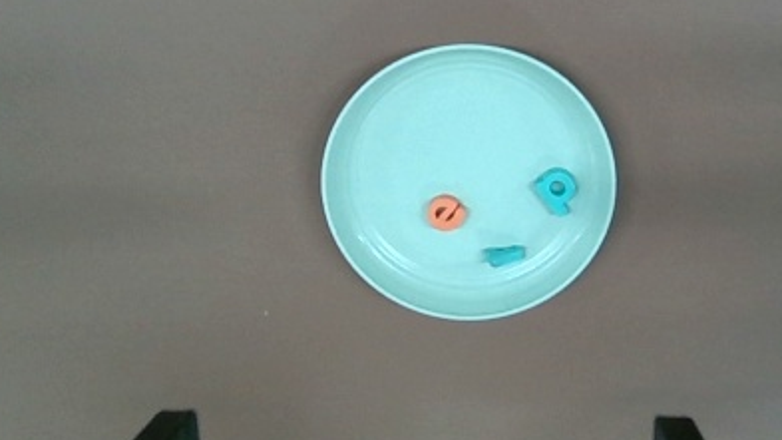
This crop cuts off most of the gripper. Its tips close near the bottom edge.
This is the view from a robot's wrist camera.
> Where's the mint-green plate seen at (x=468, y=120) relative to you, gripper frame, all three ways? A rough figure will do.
right 3 mm / up 39 mm / forward 370 mm
